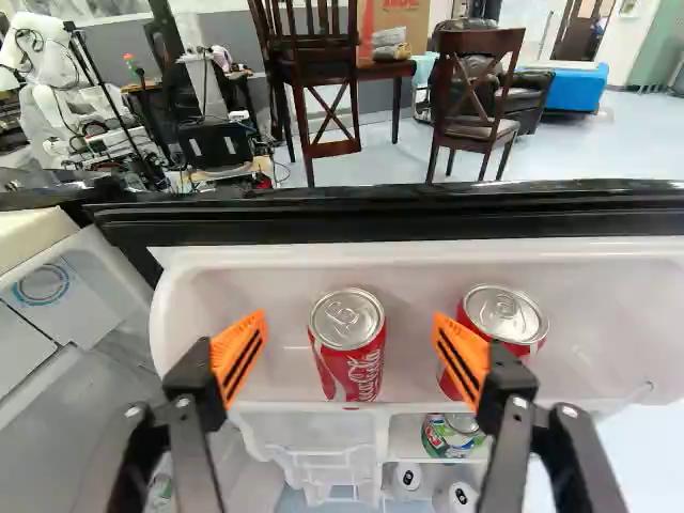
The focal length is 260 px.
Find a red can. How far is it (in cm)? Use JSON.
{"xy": [347, 317], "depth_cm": 18.3}
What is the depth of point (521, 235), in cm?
17.2
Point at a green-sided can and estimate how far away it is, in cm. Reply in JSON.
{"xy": [452, 435], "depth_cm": 29.0}
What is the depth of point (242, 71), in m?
2.270
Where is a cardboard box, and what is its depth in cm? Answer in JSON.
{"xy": [378, 15], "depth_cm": 175.1}
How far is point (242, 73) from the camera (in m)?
2.192
